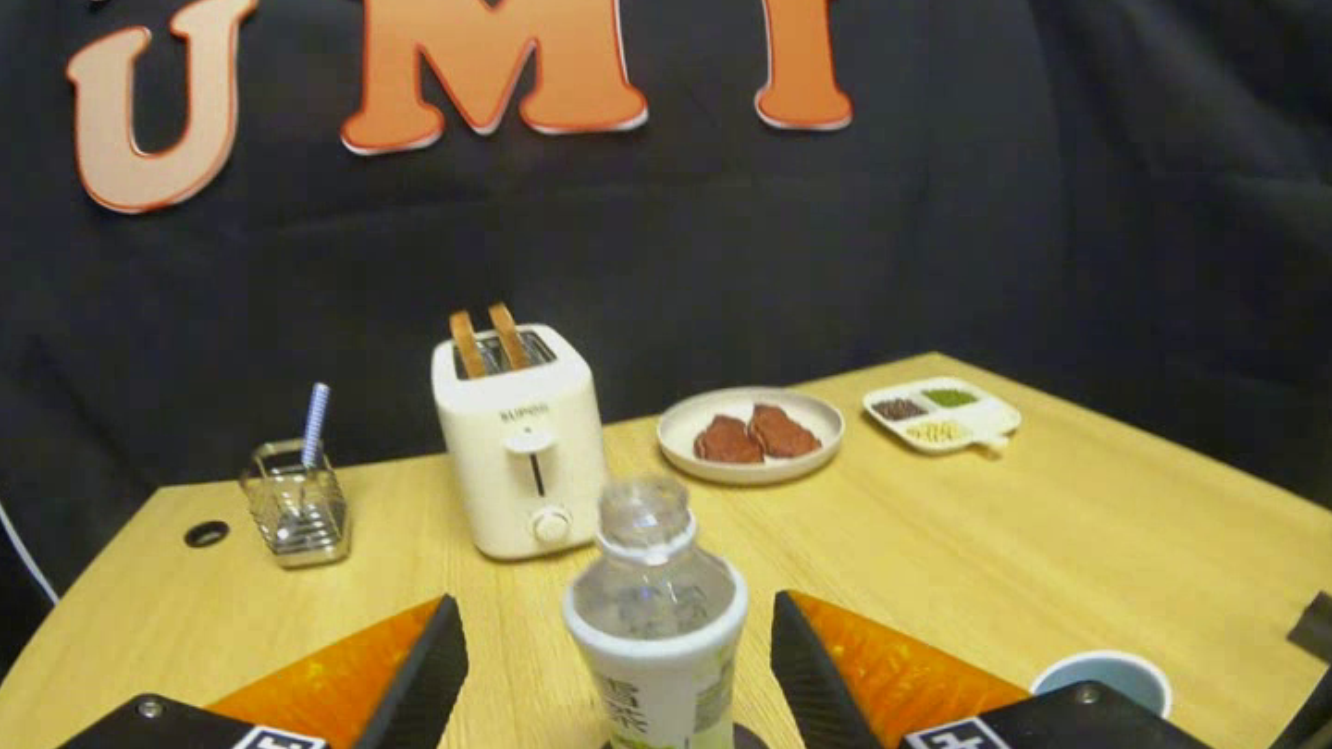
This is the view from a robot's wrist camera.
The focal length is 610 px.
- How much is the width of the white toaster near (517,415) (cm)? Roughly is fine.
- 12 cm
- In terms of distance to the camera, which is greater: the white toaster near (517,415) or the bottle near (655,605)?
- The white toaster
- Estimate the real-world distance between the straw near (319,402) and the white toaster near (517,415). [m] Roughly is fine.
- 0.24 m
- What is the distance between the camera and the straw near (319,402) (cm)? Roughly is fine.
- 53 cm
